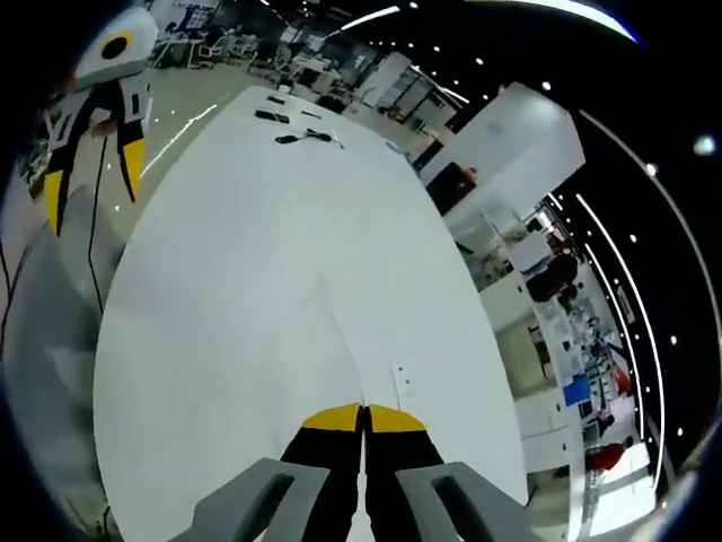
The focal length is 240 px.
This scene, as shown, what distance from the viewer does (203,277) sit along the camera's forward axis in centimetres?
35.4

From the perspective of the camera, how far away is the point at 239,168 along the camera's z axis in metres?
0.535

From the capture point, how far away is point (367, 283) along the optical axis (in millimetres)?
588

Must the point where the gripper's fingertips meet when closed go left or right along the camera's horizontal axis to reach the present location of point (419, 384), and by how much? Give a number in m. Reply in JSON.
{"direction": "right", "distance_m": 0.122}

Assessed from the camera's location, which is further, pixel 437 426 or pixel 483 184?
pixel 483 184

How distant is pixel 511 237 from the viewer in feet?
7.793

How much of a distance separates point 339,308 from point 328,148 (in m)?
0.766

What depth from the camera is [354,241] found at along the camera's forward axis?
2.130 feet

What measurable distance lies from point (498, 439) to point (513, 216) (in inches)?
98.00

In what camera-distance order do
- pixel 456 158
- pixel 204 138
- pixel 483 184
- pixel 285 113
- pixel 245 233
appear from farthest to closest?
pixel 456 158
pixel 483 184
pixel 285 113
pixel 204 138
pixel 245 233

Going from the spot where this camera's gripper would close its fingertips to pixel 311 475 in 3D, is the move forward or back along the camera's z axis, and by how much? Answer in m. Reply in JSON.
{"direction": "back", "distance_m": 0.079}

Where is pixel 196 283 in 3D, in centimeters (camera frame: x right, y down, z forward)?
(-28.5, -0.8, 34.0)

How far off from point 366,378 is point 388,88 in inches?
261.75

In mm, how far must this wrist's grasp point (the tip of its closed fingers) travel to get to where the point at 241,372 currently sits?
287

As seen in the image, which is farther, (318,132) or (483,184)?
(483,184)

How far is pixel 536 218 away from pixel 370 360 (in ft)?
21.386

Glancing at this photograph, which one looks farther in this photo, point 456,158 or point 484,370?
point 456,158

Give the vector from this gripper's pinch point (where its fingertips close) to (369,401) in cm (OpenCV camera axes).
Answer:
(0.3, 16.2, 29.5)

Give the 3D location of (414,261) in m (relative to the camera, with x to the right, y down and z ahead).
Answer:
(0.175, -0.090, 0.781)

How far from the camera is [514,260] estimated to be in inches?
87.52

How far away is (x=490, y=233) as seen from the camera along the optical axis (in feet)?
8.553

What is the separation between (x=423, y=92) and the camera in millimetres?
4517

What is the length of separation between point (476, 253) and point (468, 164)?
3.801ft

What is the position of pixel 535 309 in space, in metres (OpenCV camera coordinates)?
(1.623, 0.202, 1.804)

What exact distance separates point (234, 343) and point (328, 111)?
1.565 meters

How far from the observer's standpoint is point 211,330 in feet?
1.059

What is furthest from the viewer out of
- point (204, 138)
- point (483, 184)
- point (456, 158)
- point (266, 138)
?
point (456, 158)
